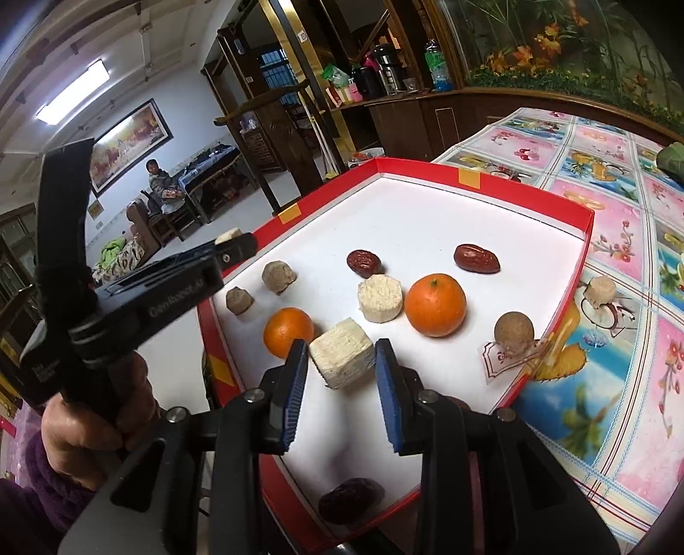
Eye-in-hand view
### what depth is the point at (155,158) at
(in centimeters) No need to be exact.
Around 345 cm.

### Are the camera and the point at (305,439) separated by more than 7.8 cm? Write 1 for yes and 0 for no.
1

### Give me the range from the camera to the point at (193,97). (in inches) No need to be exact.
About 132 in.

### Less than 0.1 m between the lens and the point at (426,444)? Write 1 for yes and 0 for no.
1

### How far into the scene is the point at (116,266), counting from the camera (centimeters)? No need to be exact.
It's 304 cm away.

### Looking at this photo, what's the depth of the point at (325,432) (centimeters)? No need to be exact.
12 cm or so.

